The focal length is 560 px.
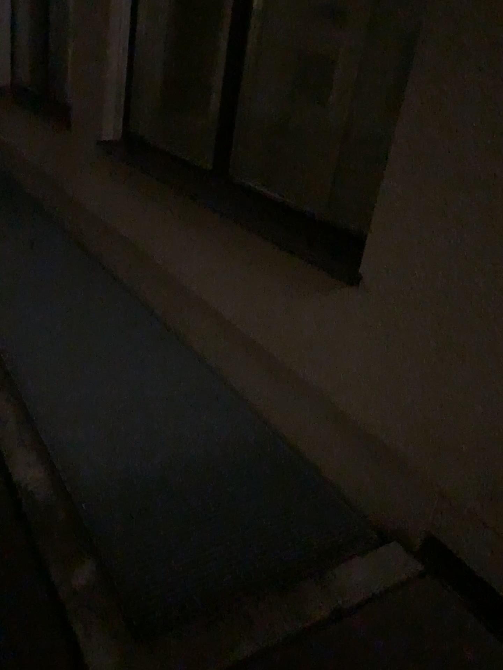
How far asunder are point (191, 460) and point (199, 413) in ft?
1.13

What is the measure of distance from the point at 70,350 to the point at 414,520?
179cm

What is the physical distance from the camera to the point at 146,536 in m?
1.80

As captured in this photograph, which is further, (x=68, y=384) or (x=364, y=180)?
(x=364, y=180)

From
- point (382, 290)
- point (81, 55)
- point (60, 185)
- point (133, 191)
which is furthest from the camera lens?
point (60, 185)

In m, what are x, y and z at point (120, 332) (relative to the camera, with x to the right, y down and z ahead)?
(-0.71, 0.03, 3.07)

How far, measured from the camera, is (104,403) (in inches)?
96.0

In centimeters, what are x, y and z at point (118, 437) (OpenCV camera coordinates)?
(-53, 44, 224)

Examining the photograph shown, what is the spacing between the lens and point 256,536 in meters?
1.88

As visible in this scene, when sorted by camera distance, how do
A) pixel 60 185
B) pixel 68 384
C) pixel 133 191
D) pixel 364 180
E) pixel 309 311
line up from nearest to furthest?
1. pixel 309 311
2. pixel 68 384
3. pixel 364 180
4. pixel 133 191
5. pixel 60 185

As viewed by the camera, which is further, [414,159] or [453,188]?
[414,159]

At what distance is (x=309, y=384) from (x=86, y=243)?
2619 millimetres

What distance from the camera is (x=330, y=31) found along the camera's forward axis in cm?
272

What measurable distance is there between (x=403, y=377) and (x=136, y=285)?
2.17 meters

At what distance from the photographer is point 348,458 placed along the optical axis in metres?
2.14

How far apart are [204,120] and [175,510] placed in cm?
282

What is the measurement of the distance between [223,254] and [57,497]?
53.9 inches

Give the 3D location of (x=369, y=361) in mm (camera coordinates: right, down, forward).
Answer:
(427, 120, 2006)

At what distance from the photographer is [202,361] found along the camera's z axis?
9.64ft

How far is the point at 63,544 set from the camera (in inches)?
67.2

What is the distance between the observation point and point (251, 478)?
2.15m

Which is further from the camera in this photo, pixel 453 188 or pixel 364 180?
pixel 364 180

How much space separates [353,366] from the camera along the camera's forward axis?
2.07m
